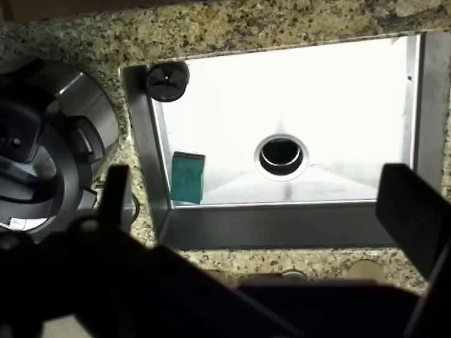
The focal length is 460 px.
the green sponge end-to-end length: 11.1 cm
width of the green sponge in scene: 7.0 cm
